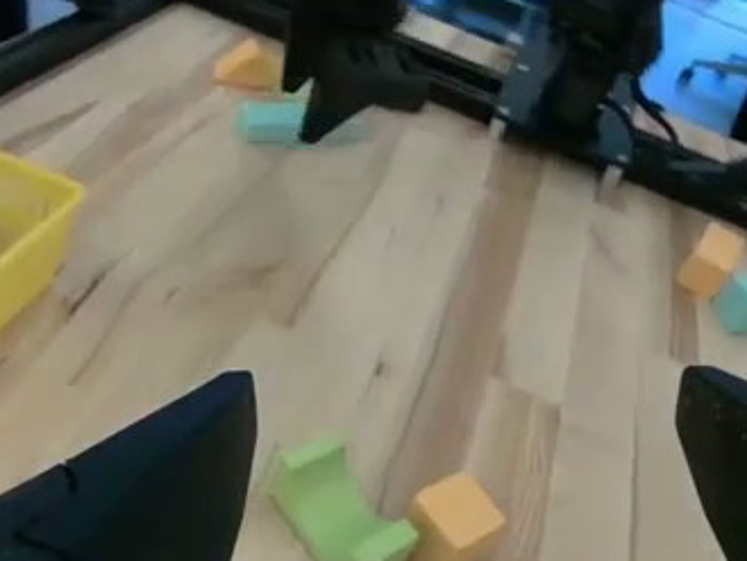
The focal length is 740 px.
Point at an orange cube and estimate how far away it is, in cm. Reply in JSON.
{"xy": [459, 514], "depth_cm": 30.7}
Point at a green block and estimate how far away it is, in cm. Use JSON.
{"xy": [343, 518], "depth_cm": 30.6}
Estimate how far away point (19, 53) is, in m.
0.50
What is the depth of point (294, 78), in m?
0.51
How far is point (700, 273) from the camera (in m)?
0.54
